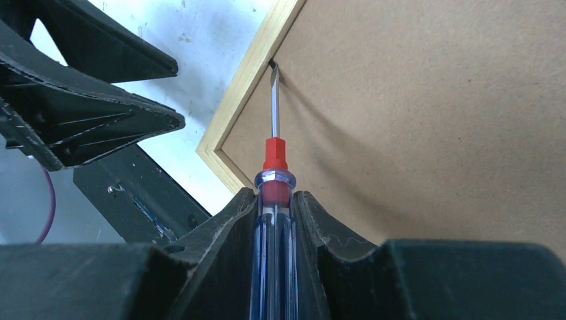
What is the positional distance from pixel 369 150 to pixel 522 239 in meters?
0.086

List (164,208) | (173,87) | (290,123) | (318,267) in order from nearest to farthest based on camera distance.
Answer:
(318,267) → (290,123) → (173,87) → (164,208)

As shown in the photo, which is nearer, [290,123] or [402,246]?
[402,246]

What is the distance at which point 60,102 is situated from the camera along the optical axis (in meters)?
0.158

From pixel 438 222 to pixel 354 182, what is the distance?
5.1 cm

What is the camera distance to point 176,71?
0.240 metres

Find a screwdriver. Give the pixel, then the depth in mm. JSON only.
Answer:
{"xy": [275, 180], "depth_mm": 129}

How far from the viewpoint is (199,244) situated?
78mm

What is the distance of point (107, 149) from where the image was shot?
192mm

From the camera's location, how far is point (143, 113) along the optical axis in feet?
0.612

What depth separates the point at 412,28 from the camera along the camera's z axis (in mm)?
147

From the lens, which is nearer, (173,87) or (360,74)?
(360,74)

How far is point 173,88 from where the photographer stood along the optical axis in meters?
0.259

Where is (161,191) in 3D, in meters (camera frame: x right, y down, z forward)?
(-0.125, 0.033, 0.302)

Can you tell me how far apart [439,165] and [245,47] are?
0.151m

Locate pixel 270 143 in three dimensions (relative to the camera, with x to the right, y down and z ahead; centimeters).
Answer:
(-0.5, -0.8, 14.0)

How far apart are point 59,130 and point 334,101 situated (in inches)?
6.44

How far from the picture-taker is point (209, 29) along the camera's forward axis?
0.224 metres
